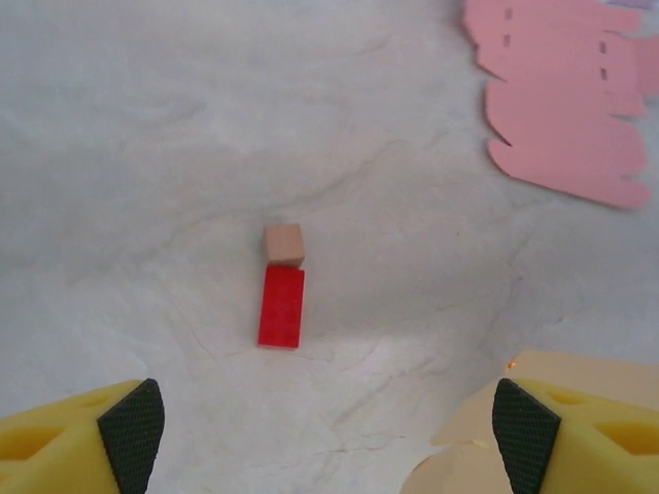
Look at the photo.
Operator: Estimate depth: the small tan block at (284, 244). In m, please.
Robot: ~0.324 meters.
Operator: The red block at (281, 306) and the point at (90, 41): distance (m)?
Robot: ~0.319 meters.
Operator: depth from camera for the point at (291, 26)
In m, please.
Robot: ~0.449 meters.
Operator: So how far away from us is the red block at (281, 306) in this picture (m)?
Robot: ~0.316 meters.
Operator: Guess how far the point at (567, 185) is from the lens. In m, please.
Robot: ~0.452 meters.
